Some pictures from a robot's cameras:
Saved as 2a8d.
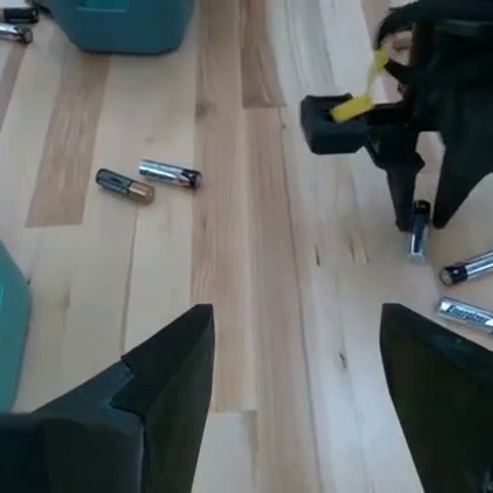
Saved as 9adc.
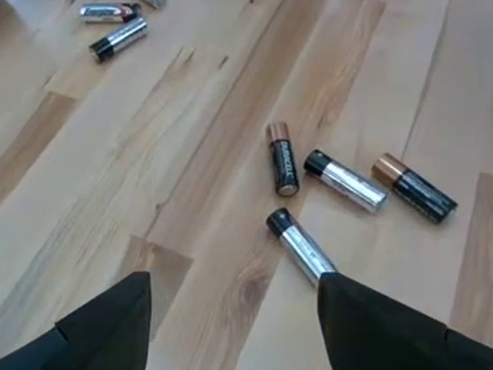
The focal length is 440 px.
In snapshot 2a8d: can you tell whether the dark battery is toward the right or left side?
left
